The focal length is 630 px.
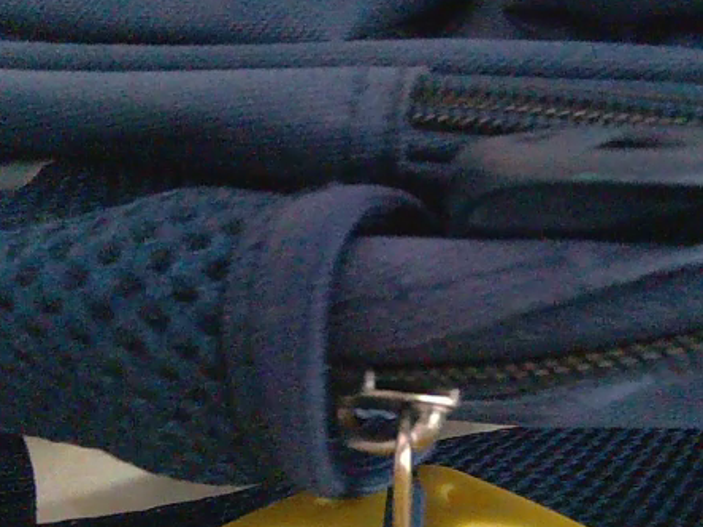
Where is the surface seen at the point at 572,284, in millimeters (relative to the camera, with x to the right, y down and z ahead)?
(22, 2, 60)

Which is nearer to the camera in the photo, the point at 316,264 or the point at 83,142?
the point at 316,264

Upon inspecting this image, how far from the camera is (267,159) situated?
0.267 ft

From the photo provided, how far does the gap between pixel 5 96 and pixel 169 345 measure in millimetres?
52

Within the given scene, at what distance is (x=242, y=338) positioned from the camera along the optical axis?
2.61 inches

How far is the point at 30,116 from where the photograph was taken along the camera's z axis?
0.09 metres

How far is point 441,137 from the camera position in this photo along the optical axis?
7.2 cm

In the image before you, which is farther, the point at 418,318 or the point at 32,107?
the point at 32,107

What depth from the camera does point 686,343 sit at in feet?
0.20

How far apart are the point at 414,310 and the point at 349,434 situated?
1.6 centimetres

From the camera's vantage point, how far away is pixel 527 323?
0.06 meters

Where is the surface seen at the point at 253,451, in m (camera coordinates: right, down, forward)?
(-0.011, 0.021, 0.071)

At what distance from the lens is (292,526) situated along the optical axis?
0.07 m

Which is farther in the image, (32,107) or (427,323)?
(32,107)

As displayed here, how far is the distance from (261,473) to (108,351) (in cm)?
2.2

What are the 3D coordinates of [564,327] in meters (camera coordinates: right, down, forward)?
(0.022, 0.007, 0.062)

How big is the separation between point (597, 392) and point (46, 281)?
63mm

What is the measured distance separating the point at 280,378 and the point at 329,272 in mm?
12

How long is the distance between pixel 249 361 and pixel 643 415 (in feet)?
0.14

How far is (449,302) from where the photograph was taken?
0.06 metres

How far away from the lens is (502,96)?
0.235ft
